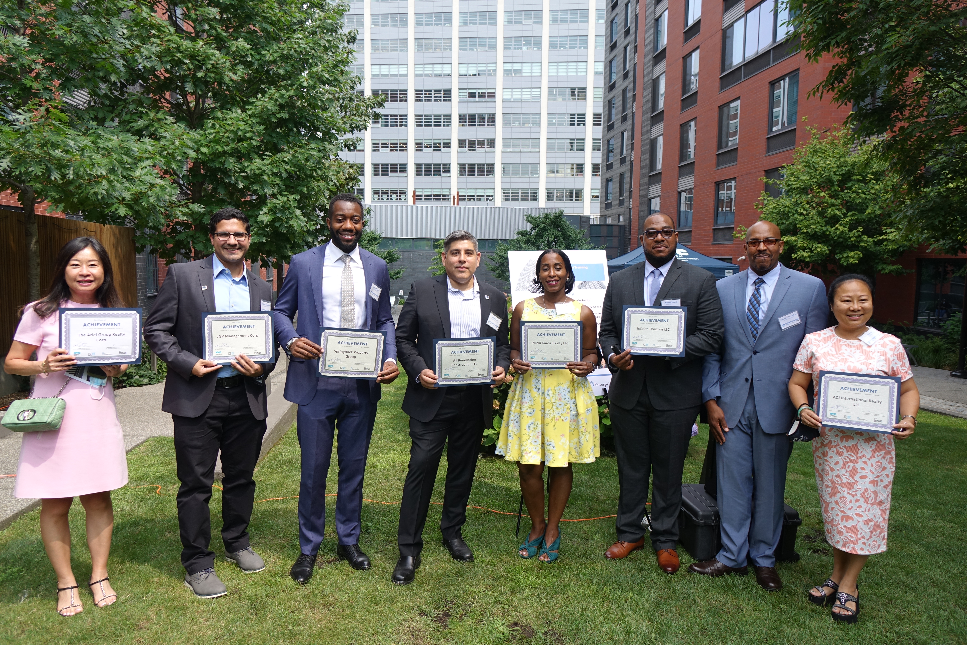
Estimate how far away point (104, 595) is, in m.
2.95
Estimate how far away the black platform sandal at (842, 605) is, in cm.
296.5
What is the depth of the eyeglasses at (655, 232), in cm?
314.0
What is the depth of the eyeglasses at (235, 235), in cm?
308.4
